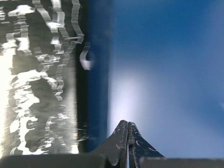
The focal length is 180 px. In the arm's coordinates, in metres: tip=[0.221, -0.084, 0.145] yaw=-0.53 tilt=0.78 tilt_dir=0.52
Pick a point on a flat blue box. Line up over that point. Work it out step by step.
Flat blue box: at (177, 70)
Spot straight below the gripper: (111, 111)
Gap right in the picture ≈ 0.082 m
Gap up in the picture ≈ 0.041 m
Picture right, in the arm's axes = (cos(yaw), sin(yaw)) = (cos(-0.53), sin(-0.53)) = (0.863, -0.506)
Picture up, in the arm's axes = (-sin(yaw), cos(yaw)) = (0.506, 0.863)
Move = gap right * picture right + gap up * picture up = 0.082 * (0.863, -0.506) + 0.041 * (0.506, 0.863) = (0.092, -0.006) m
Goal = tip + move = (0.221, -0.084) + (0.092, -0.006) = (0.313, -0.090) m
Length of the move = sqrt(0.092^2 + (-0.006)^2) = 0.092 m
Lined up to begin with (within 0.02 m)? 0.092 >= 0.02, so no
